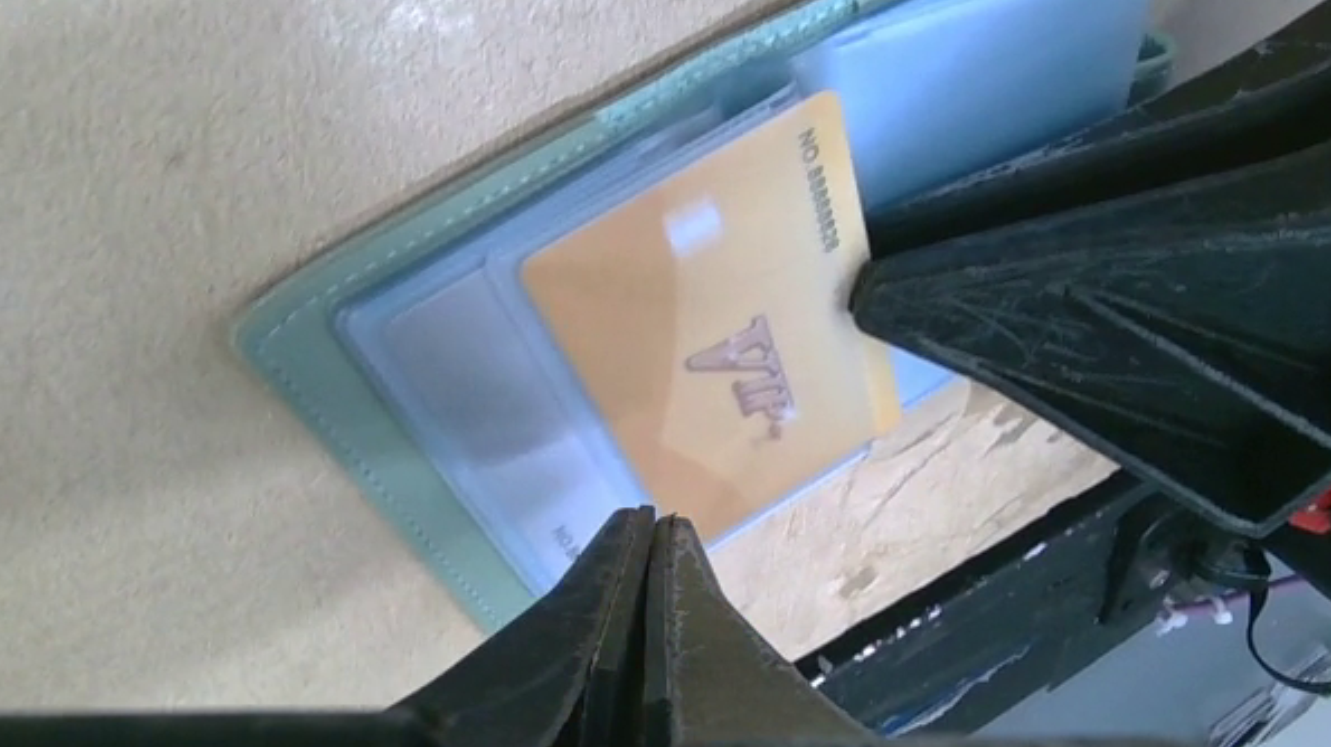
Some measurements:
Prompt: Does the tan credit card measure less than 1 inch from side to side? Yes or no?
Response: No.

